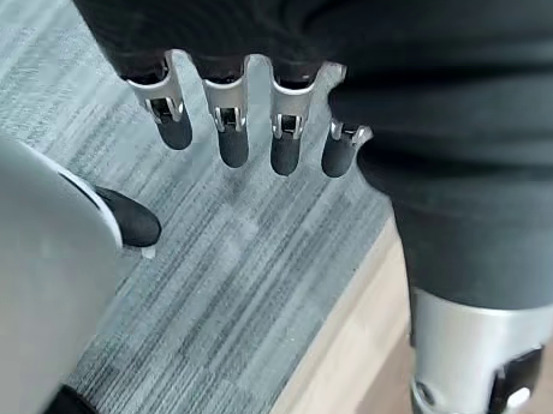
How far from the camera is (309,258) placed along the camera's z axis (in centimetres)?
68.5

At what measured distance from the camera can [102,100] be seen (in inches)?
23.25

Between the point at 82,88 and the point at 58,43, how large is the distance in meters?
0.067

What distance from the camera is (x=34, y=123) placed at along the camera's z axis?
0.556 meters

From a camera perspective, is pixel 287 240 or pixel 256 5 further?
pixel 287 240

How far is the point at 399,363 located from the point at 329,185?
344 millimetres

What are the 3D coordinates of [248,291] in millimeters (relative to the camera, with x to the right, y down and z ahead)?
(-48, 146, 640)

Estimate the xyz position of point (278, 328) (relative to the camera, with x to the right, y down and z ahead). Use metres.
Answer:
(0.005, 0.217, 0.654)

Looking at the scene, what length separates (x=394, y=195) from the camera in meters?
0.065

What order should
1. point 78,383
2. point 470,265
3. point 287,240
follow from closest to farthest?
point 470,265 < point 78,383 < point 287,240

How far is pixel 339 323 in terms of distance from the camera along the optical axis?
0.643 meters

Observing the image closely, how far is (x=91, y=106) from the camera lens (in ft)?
1.919

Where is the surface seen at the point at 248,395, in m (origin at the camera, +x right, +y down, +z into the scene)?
(-0.048, 0.331, 0.625)

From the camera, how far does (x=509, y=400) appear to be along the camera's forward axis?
70 millimetres

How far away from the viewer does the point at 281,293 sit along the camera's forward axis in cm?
66.1

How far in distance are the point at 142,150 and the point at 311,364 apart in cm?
45.1

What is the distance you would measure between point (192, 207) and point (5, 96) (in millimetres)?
300

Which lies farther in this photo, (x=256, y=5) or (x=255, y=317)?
(x=255, y=317)

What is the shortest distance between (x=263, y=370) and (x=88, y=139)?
0.473 metres

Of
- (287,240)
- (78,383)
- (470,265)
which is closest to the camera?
(470,265)

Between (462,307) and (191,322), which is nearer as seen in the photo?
(462,307)

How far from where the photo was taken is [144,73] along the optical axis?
12.6 cm

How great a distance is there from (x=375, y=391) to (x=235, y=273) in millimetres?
322
